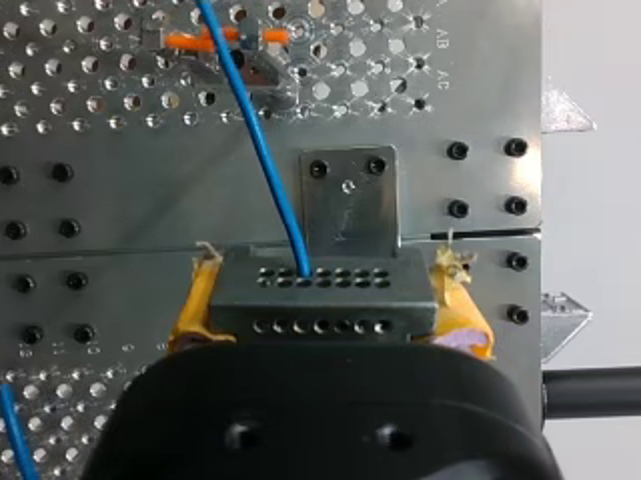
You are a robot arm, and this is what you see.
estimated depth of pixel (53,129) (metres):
0.326
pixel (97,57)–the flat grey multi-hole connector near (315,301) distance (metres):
0.260
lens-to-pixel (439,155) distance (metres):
0.319
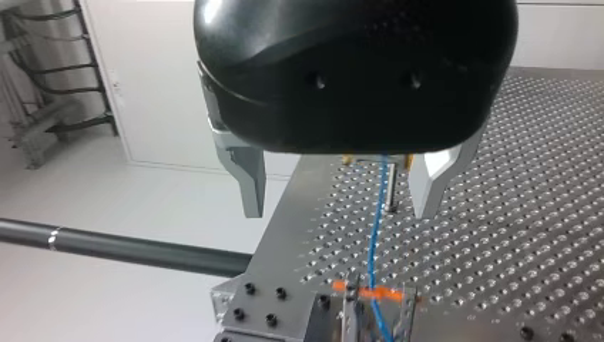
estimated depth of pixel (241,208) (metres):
1.596
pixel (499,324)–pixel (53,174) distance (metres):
1.887
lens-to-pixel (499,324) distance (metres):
0.374
